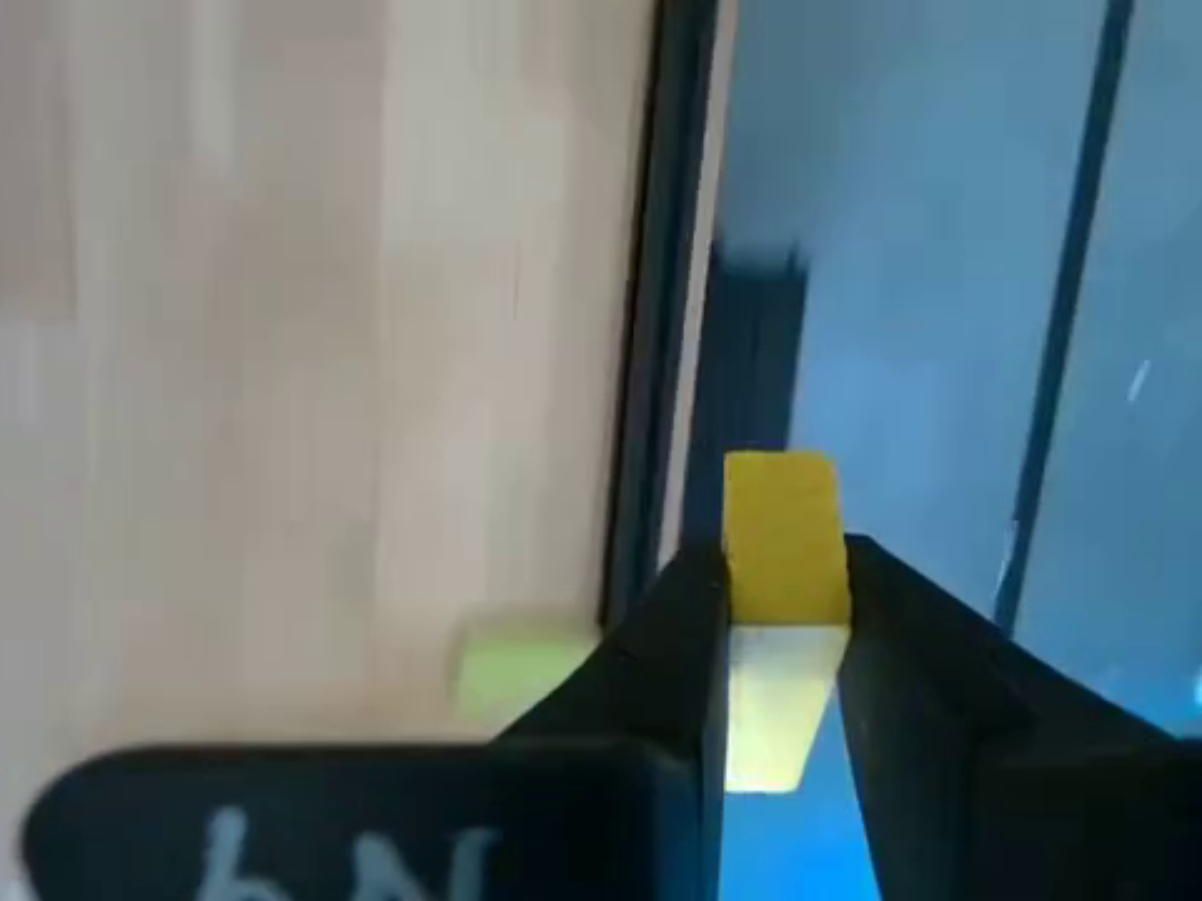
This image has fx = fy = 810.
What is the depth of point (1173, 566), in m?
2.094
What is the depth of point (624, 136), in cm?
33.0
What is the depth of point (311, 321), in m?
0.296
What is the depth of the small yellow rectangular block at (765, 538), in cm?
9.6
